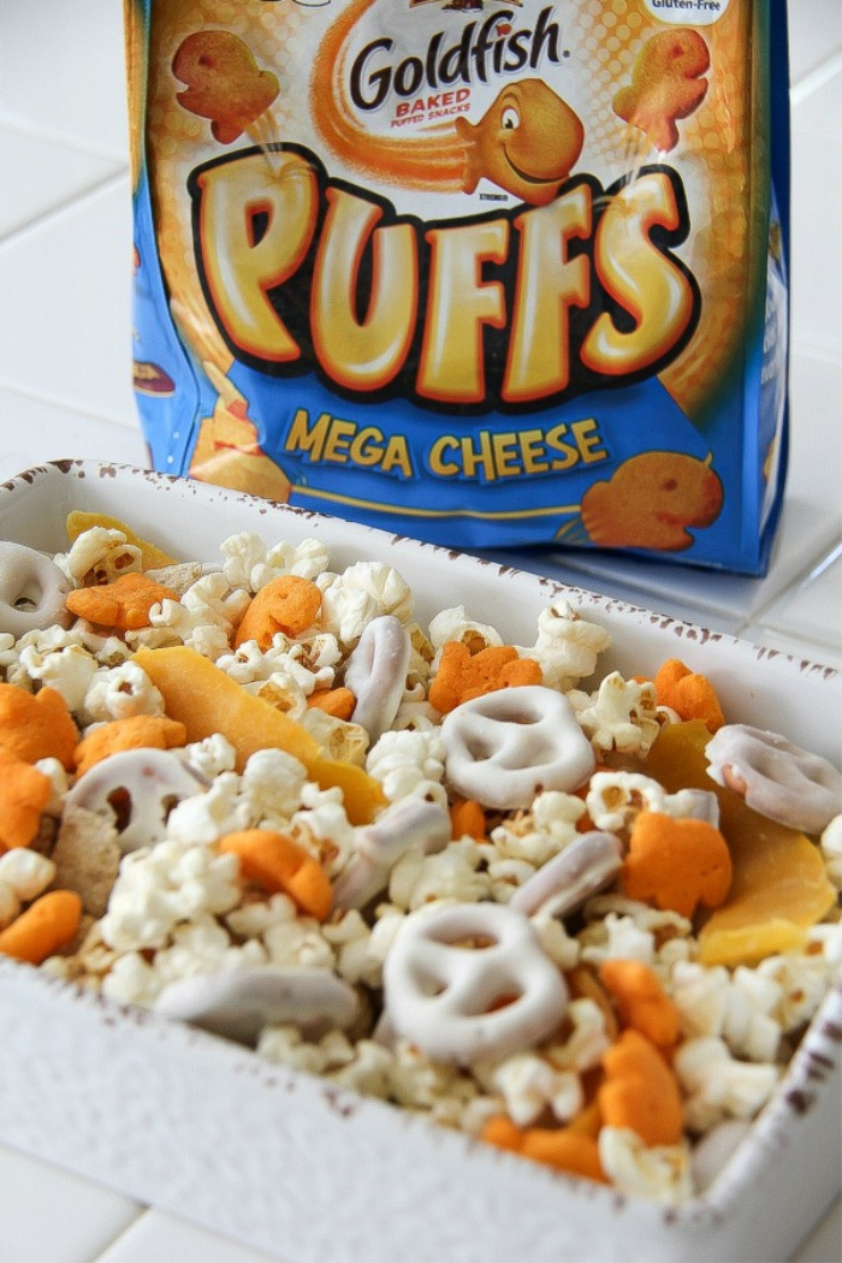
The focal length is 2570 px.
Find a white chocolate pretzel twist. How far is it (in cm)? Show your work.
Position in the image: (470, 983)
Endpoints: (385, 962), (565, 1004)
Apparent size = √((565 - 385)² + (1004 - 962)²) = 185 px
True size ≈ 3.6 cm
Depth = focal length · true size / apparent size = 2570 · 3.6 / 185 = 50.0 cm
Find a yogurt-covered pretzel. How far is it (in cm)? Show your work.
Position in the image: (260, 1001)
Endpoints: (156, 1001), (356, 1001)
Apparent size = 356 - 156 = 200 px
True size ≈ 3.8 cm
Depth = focal length · true size / apparent size = 2570 · 3.8 / 200 = 48.8 cm
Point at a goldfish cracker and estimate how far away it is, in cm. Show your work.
Position in the image: (547, 1145)
Endpoints: (484, 1127), (602, 1163)
Apparent size = √((602 - 484)² + (1163 - 1127)²) = 123 px
True size ≈ 2.2 cm
Depth = focal length · true size / apparent size = 2570 · 2.2 / 123 = 46.0 cm
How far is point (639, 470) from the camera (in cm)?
70.1
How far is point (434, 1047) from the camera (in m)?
0.48
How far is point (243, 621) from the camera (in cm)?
62.7
